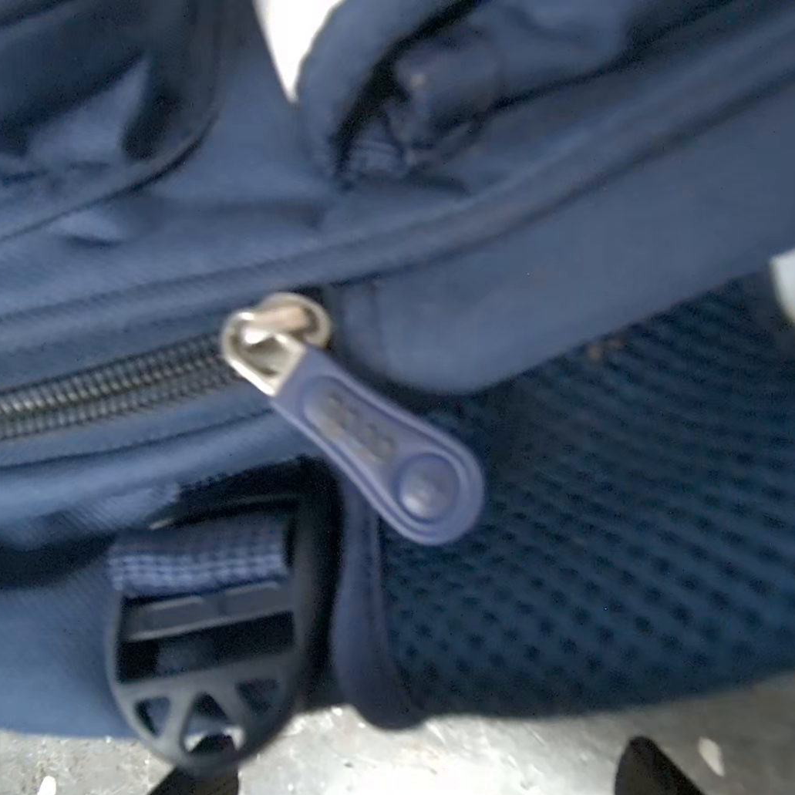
If the robot turns its camera a little to the right, does the zipper teeth seen at [185, 371] move toward the middle of the view?
no

Which side edge of the image is the zipper teeth seen at [185, 371] close to, left or right?
left

